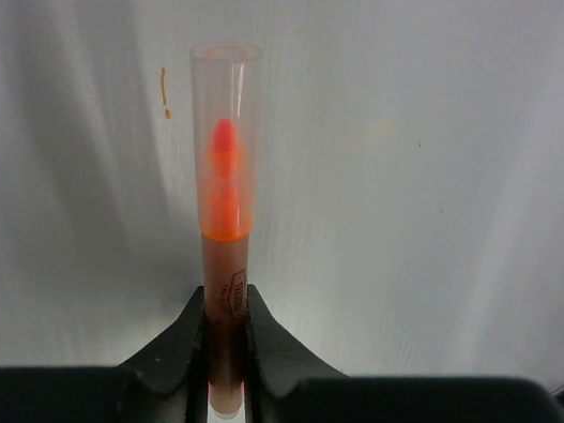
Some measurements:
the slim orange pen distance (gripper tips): 6.0 centimeters.
